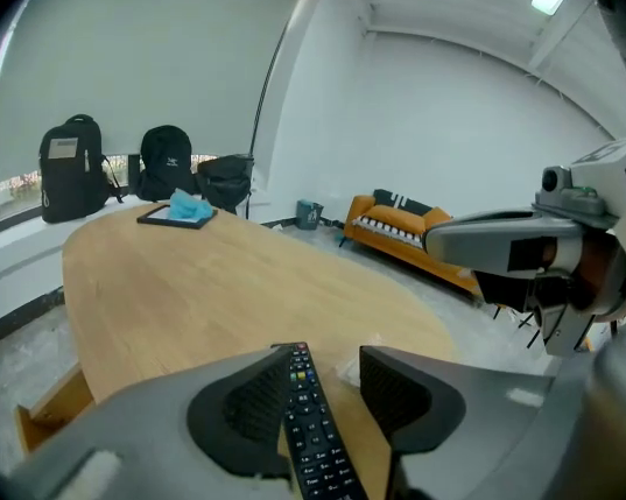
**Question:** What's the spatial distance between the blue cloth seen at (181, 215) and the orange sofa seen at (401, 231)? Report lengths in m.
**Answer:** Around 1.51 meters, point to point.

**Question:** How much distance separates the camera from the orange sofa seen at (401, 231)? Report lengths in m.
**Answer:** I'd say 1.42 meters.

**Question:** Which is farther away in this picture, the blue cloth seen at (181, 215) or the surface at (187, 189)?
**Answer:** The surface at (187, 189) sits farther back.

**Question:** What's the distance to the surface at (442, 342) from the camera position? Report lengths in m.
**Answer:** Somewhere near 0.25 meters.

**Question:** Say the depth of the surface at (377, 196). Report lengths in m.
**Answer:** I'd say 2.00 meters.

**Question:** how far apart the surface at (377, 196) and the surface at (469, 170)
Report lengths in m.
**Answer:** Looks like 1.11 meters.

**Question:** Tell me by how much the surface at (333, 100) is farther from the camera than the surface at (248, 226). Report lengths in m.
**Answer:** 1.11 meters.

